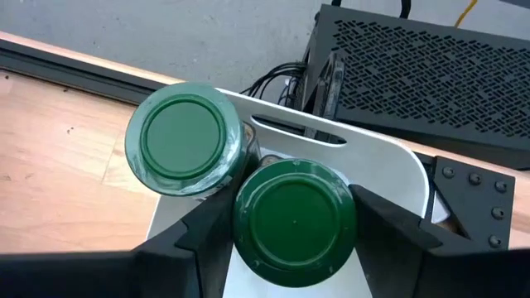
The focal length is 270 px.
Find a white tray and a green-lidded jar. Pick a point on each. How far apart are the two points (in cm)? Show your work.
White tray: at (374, 153), depth ≈ 15.9 cm
Green-lidded jar: at (185, 136), depth ≈ 10.0 cm
Gap across the image ≈ 9.5 cm
Depth gap = 15.9 - 10.0 = 5.9 cm
Total distance = √(gap across the image² + depth gap²) = √(9.5² + 5.9²) = 11.2 cm
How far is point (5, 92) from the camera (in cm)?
21.1
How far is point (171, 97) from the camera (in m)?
0.103
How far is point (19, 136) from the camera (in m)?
0.206
